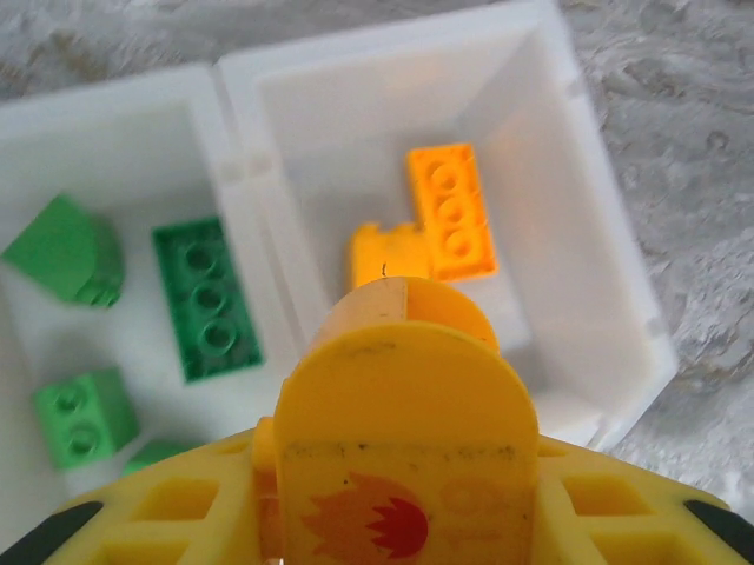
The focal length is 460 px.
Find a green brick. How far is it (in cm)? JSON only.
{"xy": [216, 336], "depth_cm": 18.5}
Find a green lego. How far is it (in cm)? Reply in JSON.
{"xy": [66, 250], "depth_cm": 16.8}
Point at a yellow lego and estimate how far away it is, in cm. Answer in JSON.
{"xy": [445, 187], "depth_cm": 21.7}
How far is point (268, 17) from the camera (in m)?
0.223
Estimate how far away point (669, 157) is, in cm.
25.8
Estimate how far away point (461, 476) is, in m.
0.063
